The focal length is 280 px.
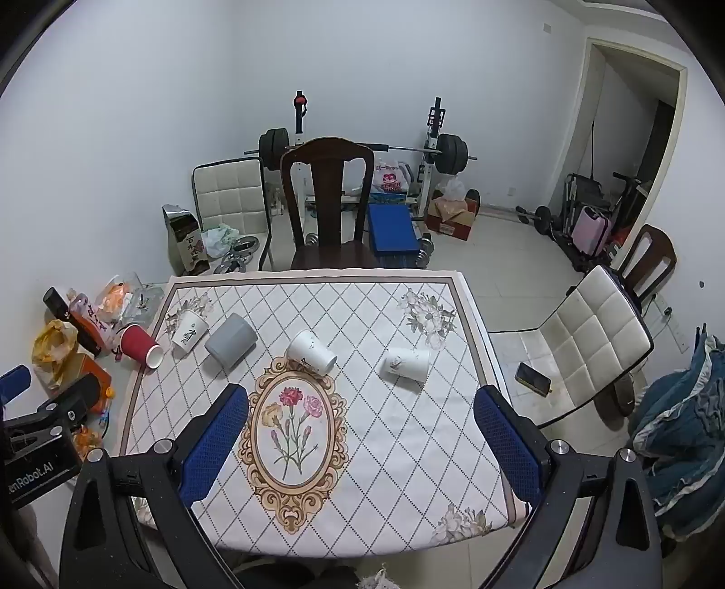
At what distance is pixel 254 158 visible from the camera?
120.4 centimetres

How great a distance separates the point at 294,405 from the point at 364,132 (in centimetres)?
212.5

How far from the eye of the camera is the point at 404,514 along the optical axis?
39.5cm

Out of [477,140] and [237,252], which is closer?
[237,252]

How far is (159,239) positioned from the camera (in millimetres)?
981

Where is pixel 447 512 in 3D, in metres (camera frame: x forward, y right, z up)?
(0.393, 0.164, -0.384)

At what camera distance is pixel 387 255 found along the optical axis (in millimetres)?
1768

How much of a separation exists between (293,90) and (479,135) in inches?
63.22

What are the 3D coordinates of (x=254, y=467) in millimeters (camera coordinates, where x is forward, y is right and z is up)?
(439, -200, -308)

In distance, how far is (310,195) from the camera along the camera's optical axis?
232.8 centimetres

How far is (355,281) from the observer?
2.530ft

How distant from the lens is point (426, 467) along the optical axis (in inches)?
17.99

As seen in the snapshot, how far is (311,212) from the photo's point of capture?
7.672 feet

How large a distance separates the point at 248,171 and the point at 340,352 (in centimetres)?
112.6

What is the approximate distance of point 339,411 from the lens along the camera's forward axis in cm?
53.0

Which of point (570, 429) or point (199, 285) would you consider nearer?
point (199, 285)

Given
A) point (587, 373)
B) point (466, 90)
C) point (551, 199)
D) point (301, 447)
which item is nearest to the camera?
point (301, 447)

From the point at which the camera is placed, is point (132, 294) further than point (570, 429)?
No

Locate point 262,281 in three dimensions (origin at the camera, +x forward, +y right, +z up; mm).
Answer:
(757, -278, 71)

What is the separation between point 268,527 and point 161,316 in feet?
2.052

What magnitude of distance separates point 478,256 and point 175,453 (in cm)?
230.1

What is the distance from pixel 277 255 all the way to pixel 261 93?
1313 mm

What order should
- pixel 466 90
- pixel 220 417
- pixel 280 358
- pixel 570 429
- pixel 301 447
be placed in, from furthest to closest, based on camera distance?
pixel 466 90, pixel 570 429, pixel 280 358, pixel 301 447, pixel 220 417
